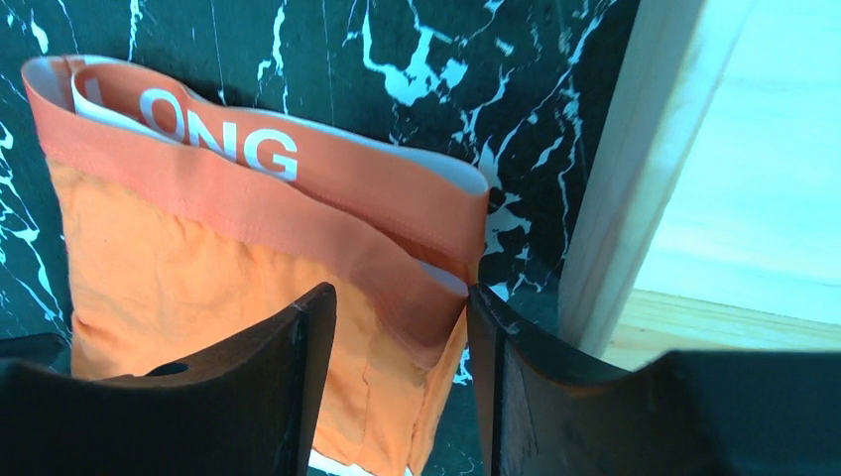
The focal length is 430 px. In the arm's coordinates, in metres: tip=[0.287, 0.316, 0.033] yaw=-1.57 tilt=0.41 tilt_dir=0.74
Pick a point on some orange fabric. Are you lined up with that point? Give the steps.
Orange fabric: pixel (205, 240)
Going straight down, the gripper lands at: (398, 292)
Offset right in the image ≈ -0.079 m
Offset up in the image ≈ 0.007 m
Image right, in the arm's axes = (cos(yaw), sin(yaw)) = (cos(-1.57), sin(-1.57)) = (0.001, -1.000)
Image up, in the arm's axes = (-sin(yaw), cos(yaw)) = (1.000, 0.001)
Move = offset right × image right + offset up × image up = -0.079 × (0.001, -1.000) + 0.007 × (1.000, 0.001) = (0.007, 0.079) m
New position = tip + move = (0.287, 0.316) + (0.007, 0.079) = (0.294, 0.395) m
Distance to move = √(0.007² + 0.079²) = 0.079 m
Lined up (within 0.02 m)? 0.079 ≥ 0.02, so no
